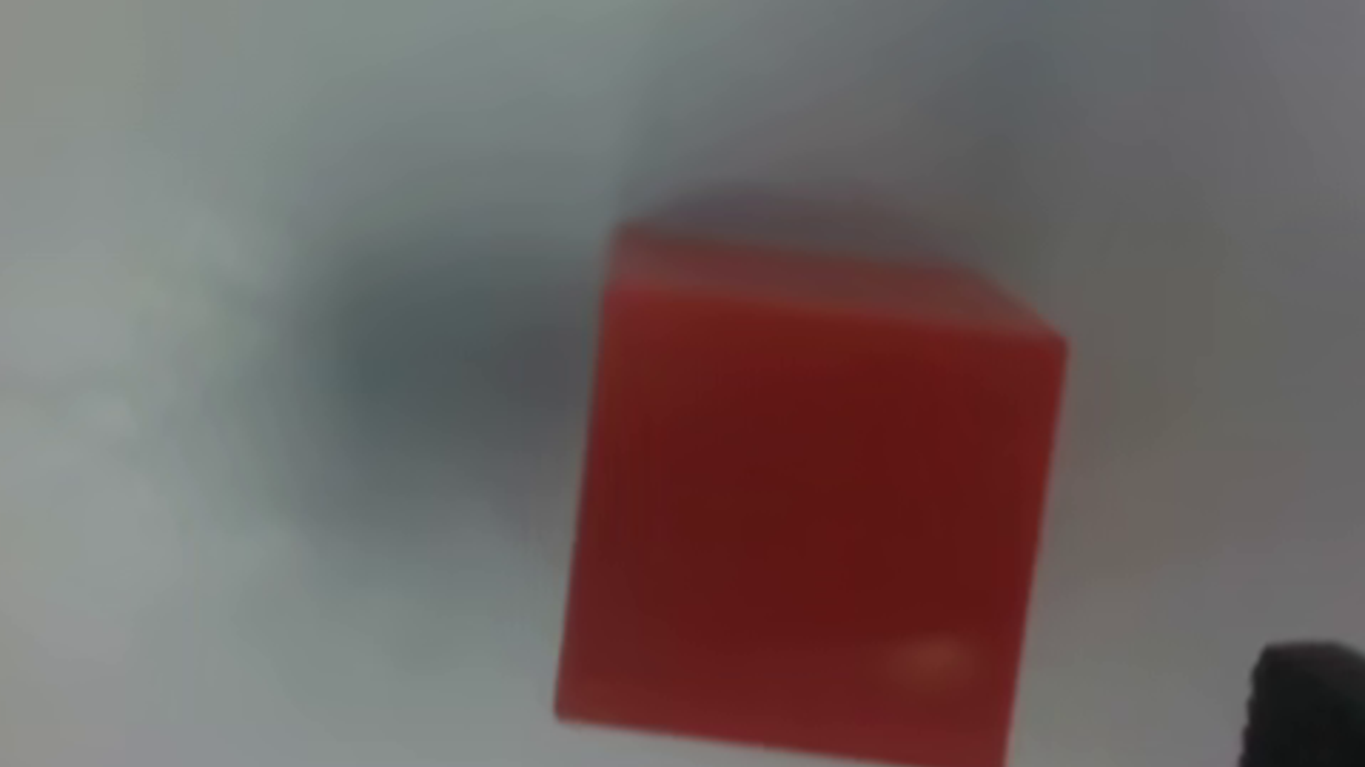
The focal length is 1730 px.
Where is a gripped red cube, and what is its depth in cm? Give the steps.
Location: (816, 463)
Endpoints: (584, 470), (1038, 531)
Span in pixels = sqrt((1038 - 584)^2 + (531 - 470)^2) = 458 px
Actual span ≈ 3.7 cm
Depth = focal length * actual span / span in pixels = 1730 * 3.7 / 458 = 14.0 cm
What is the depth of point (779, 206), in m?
0.178
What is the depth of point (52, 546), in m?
0.187
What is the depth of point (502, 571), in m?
0.184
